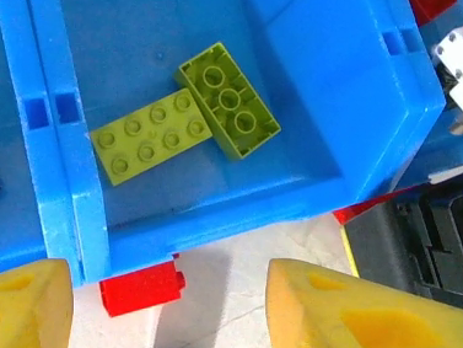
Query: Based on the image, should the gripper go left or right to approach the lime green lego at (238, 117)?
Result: right
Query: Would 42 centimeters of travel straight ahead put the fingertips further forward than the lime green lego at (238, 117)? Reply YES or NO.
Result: YES
